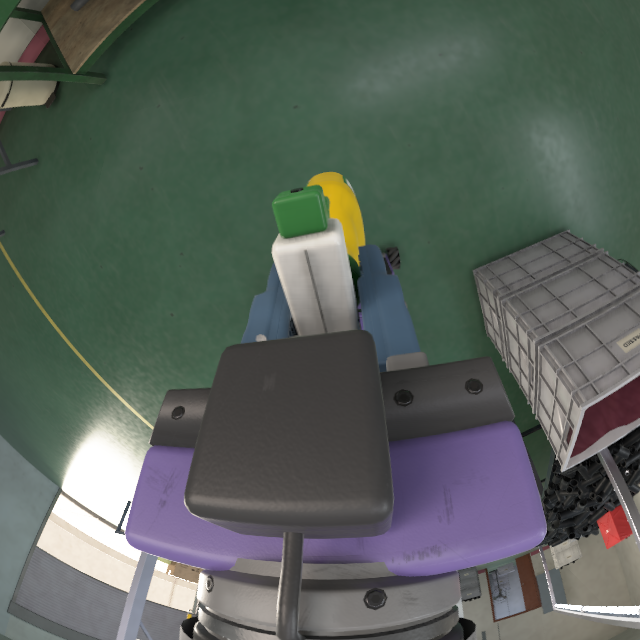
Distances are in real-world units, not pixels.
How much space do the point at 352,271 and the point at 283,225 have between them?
2.35 inches

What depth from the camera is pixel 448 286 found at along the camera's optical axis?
4.495 ft

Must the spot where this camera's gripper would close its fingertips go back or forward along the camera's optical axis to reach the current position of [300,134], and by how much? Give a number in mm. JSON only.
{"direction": "forward", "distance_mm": 888}

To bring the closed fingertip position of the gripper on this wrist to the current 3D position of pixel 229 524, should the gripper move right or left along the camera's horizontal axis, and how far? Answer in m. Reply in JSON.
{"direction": "left", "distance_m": 0.019}

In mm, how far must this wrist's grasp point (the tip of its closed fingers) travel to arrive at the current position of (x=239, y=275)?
1313

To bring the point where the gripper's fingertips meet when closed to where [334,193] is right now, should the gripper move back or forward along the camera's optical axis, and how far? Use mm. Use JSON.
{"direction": "forward", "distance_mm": 47}

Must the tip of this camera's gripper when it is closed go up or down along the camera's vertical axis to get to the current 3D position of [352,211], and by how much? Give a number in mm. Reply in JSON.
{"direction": "up", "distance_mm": 54}

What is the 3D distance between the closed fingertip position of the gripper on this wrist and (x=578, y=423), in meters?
0.894

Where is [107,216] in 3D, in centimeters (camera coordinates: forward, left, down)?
(123.0, 110.9, -54.0)

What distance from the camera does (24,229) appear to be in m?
1.239

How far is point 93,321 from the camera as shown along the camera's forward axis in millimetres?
1600

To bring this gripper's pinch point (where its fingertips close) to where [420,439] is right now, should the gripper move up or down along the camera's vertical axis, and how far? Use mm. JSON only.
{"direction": "down", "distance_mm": 50}

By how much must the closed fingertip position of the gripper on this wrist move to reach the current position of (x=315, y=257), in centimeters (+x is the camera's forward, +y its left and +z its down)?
(-6.1, 0.6, 0.4)

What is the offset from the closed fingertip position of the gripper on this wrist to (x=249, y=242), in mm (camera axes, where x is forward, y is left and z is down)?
(1149, 324, -327)

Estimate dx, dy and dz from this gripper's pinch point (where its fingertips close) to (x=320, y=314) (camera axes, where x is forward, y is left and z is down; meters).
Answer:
(-0.048, 0.005, 0.022)

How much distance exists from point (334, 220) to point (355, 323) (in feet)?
0.127

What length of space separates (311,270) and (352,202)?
0.138m

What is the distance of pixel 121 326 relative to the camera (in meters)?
1.605

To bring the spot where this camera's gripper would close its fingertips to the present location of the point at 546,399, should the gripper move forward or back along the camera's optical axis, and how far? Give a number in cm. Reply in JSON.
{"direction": "forward", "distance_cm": 68.2}

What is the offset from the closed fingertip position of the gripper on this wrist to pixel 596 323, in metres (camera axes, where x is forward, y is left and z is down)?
(0.546, -0.917, 0.036)
